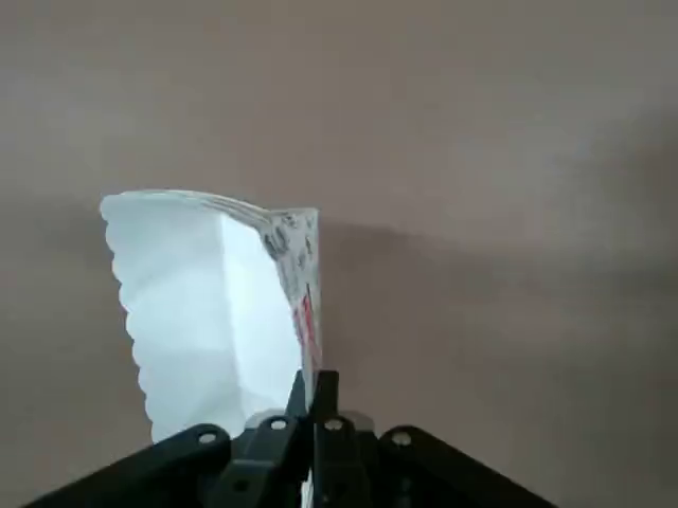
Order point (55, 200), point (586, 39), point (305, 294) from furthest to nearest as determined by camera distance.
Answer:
point (55, 200)
point (586, 39)
point (305, 294)

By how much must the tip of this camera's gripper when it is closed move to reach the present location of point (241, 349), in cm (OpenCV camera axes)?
(-3.2, -1.4, 1.1)

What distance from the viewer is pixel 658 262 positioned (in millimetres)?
235

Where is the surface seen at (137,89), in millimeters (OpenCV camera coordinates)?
(-115, -97, 231)

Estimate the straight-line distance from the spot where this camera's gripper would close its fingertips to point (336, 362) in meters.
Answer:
0.091

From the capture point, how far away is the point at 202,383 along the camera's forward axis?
0.163 meters

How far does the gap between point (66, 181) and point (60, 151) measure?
17mm

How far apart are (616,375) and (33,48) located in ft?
1.274

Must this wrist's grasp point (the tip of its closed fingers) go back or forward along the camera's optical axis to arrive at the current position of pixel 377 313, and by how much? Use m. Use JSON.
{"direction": "forward", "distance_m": 0.087}

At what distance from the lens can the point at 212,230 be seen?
0.153m

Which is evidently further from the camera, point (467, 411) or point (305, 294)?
point (467, 411)

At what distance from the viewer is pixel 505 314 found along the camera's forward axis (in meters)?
0.242

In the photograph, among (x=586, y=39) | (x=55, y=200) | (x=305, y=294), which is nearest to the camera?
(x=305, y=294)

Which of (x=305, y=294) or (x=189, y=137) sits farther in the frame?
(x=189, y=137)

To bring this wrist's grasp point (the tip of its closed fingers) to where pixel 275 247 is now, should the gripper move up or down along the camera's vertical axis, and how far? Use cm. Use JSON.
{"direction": "up", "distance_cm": 5.4}

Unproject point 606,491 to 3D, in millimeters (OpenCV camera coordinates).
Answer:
(166, 145, 255)

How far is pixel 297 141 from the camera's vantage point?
23.2cm

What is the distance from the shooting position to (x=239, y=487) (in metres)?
0.078

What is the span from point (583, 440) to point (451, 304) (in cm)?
12.1

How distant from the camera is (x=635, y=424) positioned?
0.818ft

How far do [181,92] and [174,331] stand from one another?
0.145 metres

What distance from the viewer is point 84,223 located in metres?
0.242

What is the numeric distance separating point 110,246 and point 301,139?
0.124 m

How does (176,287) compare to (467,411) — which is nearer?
(176,287)

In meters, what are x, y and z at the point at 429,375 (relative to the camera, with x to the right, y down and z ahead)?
(0.053, 0.069, 0.247)

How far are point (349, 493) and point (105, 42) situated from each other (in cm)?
26.2

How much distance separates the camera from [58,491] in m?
0.085
